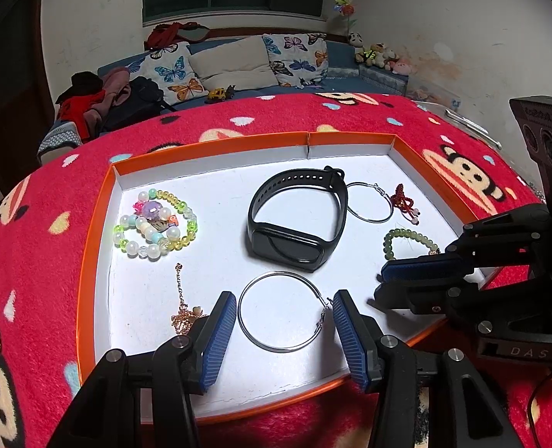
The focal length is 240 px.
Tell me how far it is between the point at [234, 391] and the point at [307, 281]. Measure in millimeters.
roughly 77 mm
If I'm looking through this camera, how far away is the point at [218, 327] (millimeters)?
roughly 89 mm
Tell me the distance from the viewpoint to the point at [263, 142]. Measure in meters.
roughly 0.205 m
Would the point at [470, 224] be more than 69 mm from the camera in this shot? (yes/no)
yes
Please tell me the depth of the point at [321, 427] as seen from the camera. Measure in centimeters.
roughly 8.4 cm
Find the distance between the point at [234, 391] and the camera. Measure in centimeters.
roughly 9.5 cm
